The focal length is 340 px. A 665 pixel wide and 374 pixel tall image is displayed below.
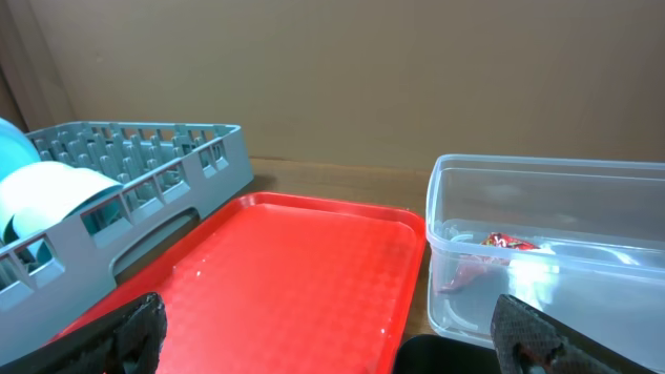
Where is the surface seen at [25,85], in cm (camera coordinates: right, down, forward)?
(-73.1, -24.2, 79.5)

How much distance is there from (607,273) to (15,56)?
1128mm

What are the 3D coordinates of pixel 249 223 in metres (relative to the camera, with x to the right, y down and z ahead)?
(-0.120, 0.053, 0.494)

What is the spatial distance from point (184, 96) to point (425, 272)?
0.63m

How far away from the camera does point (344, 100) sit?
0.61m

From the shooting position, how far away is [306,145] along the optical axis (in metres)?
0.68

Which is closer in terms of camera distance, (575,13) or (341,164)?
(575,13)

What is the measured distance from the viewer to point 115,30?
2.380 ft

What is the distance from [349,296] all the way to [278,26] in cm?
47.9

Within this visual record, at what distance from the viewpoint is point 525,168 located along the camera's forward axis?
0.37 metres

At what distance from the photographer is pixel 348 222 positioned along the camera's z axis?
47.6 centimetres

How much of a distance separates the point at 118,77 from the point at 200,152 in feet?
1.46

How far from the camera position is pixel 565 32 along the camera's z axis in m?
0.46

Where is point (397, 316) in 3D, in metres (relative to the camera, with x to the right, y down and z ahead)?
(0.061, 0.121, 0.318)

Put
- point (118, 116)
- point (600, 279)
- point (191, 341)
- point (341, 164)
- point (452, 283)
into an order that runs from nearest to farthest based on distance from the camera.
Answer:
1. point (600, 279)
2. point (452, 283)
3. point (191, 341)
4. point (341, 164)
5. point (118, 116)

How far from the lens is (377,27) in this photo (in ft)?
1.78

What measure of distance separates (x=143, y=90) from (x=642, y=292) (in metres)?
0.89

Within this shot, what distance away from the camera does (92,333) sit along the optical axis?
68 mm

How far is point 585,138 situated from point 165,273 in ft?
2.01

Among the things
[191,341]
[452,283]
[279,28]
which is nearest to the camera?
[452,283]

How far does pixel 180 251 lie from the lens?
16.94 inches

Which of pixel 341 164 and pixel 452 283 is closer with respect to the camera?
pixel 452 283

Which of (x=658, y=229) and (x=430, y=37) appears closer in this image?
(x=658, y=229)
